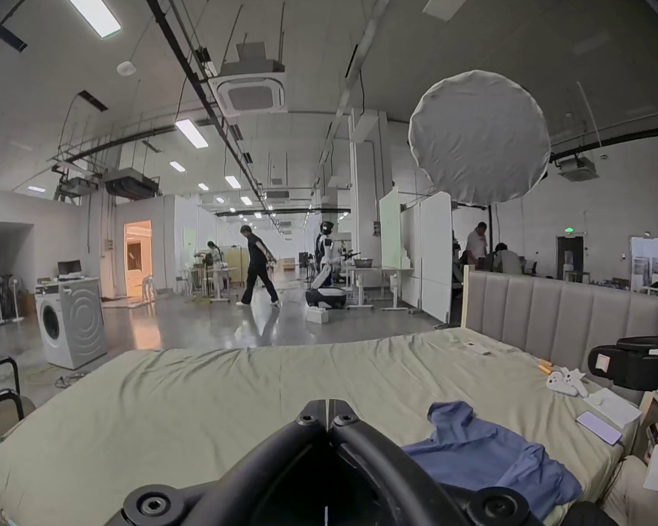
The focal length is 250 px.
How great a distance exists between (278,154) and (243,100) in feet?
17.353

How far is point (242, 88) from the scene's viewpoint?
2.751 metres

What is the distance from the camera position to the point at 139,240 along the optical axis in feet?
20.057

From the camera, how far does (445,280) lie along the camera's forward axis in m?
2.970

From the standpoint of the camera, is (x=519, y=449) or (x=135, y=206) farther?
(x=135, y=206)

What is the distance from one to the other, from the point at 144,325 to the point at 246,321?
1.737 metres

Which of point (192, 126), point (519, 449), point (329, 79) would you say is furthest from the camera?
point (329, 79)

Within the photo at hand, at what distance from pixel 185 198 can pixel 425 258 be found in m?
7.240

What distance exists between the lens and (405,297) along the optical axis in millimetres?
4445

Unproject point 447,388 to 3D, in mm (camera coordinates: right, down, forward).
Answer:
(398, 408, 703)

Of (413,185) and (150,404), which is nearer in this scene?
(150,404)

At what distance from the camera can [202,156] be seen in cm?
690.9

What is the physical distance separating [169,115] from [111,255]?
4.256 meters

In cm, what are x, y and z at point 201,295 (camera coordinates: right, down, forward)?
(-322.2, 76.0, 576.0)

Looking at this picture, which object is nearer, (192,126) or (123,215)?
(192,126)

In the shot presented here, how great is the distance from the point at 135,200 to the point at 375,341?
26.482 feet

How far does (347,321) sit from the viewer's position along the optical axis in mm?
3445

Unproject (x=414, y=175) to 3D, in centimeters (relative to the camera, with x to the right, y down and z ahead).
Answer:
(254.8, -268.4, 704.6)

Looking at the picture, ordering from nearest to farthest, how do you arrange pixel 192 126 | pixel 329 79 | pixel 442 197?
pixel 442 197 → pixel 192 126 → pixel 329 79

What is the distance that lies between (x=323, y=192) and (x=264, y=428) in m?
7.861

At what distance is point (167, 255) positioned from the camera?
6.169m

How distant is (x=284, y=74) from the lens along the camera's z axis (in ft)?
8.561

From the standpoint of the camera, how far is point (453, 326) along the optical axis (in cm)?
288.2
